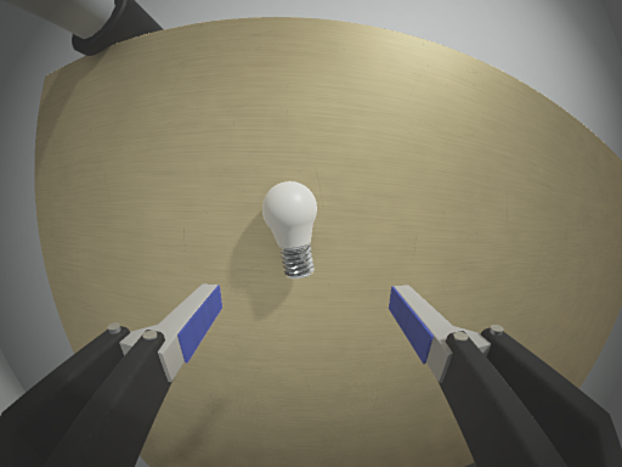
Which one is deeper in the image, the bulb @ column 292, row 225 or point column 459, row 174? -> Point column 459, row 174
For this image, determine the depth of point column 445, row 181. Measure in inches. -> 8.4 in
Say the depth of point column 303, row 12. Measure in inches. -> 33.2 in
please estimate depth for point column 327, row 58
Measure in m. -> 0.183 m
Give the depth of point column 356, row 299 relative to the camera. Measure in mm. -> 236 mm
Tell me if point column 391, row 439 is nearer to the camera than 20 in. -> Yes
